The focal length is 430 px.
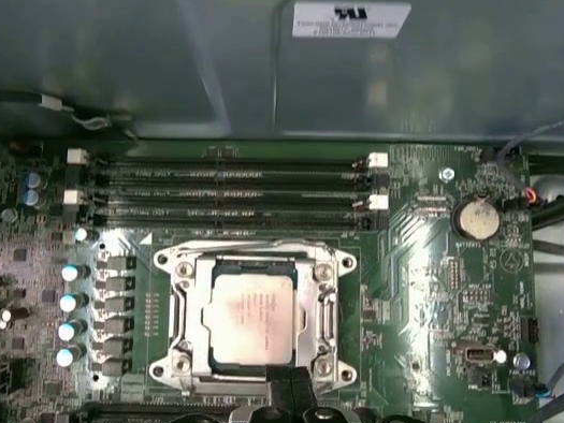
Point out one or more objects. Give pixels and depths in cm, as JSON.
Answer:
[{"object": "green motherboard", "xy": [448, 277], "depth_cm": 22.0}, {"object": "cpu", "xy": [256, 319], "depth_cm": 20.6}]

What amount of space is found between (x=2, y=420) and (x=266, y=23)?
22.3cm

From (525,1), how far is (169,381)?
205 millimetres

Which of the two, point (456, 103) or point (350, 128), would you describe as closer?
point (456, 103)

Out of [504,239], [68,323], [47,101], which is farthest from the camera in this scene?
[504,239]

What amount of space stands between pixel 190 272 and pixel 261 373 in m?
0.060

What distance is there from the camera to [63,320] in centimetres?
21.0

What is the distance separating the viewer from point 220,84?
161 mm

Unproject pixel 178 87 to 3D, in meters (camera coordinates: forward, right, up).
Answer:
(0.166, -0.040, 0.049)

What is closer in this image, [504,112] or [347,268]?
[504,112]

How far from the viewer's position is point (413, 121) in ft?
0.660

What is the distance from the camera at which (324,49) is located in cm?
13.4

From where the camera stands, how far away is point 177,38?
0.422 ft

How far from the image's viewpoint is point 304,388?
5.41 inches

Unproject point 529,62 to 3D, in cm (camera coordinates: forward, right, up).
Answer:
(14.3, 8.1, 4.9)

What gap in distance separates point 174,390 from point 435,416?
13.0 centimetres

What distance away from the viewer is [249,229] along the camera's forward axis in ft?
0.711

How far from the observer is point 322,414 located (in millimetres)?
112
